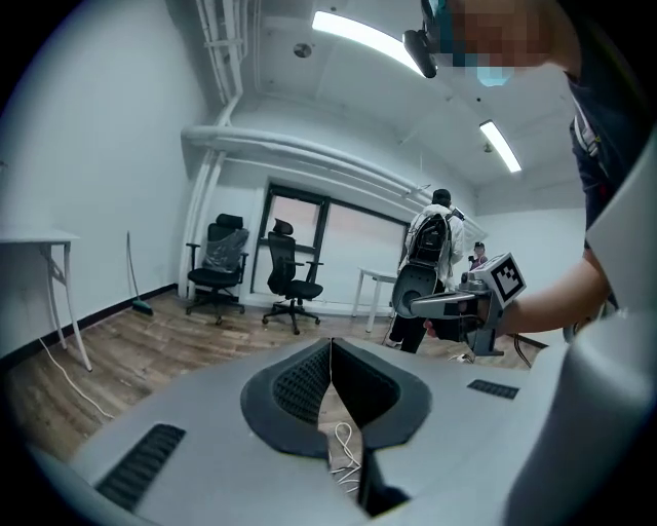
1. Give the depth of the spot at pixel (371, 280) relative to the camera.
9.4 ft
2. Next: the spot at pixel (297, 220) or the spot at pixel (274, 252), which is closer to the camera?
The spot at pixel (274, 252)
3. What's the range from the camera to the spot at pixel (354, 172)?
6.3 ft
4. How far into the scene is the spot at pixel (341, 119), counting from the camera?
6.5 ft
5. Along the viewing direction, how far away is the spot at pixel (236, 144)?
4.8 ft
